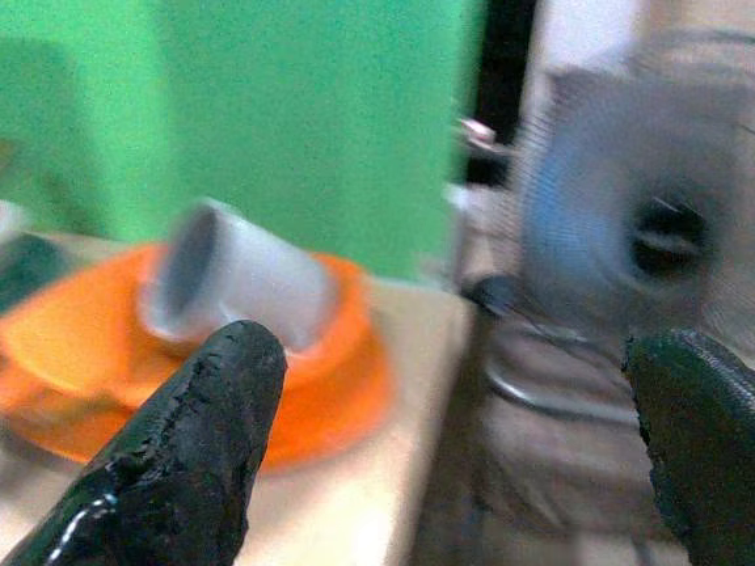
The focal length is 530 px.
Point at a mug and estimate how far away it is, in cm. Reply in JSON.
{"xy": [237, 275], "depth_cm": 28.8}
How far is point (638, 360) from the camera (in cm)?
9.6
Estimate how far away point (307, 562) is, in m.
0.23
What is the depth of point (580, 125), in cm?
64.5
